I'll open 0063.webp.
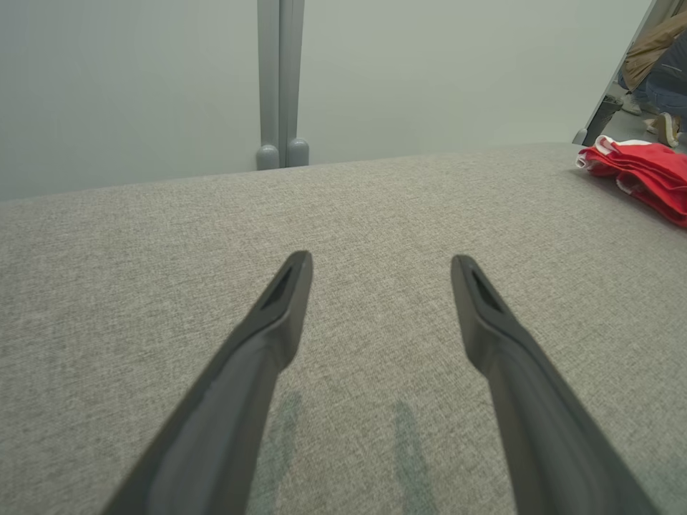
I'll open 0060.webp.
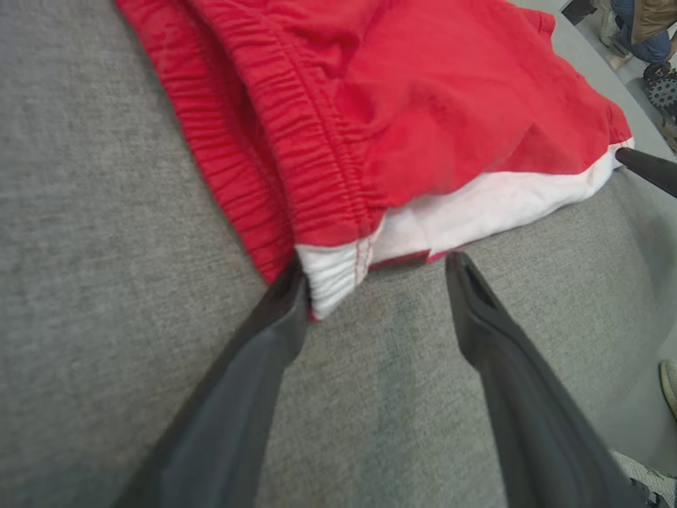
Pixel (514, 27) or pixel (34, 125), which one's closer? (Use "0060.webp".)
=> Pixel (34, 125).
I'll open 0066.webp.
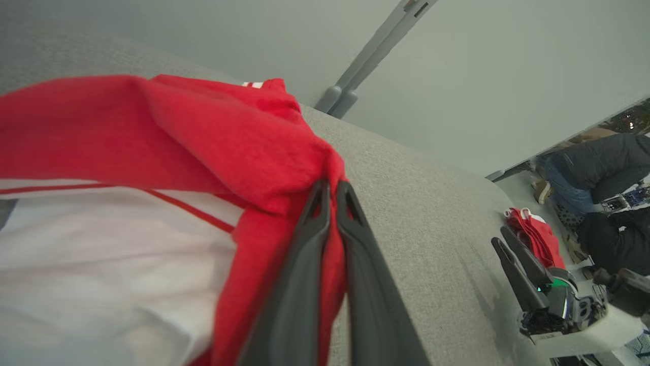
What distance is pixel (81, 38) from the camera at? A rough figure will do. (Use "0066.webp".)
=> 16 centimeters.
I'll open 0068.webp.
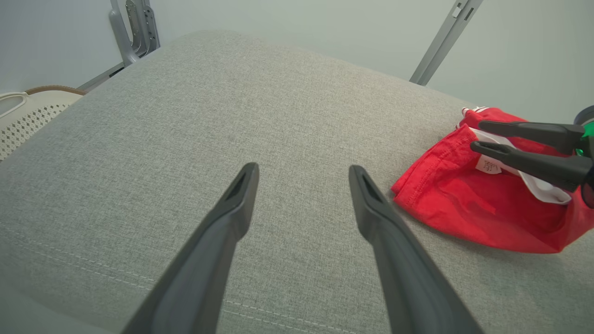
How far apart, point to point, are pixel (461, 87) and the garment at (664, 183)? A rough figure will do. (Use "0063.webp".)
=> 49 centimeters.
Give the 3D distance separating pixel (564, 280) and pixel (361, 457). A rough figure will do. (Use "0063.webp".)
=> 18 centimeters.
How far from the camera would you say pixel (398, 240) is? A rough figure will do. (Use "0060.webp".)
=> 11 centimeters.
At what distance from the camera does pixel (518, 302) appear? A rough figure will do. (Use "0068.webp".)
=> 20 centimeters.
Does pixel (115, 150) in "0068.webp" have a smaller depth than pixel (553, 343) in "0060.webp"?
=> No.
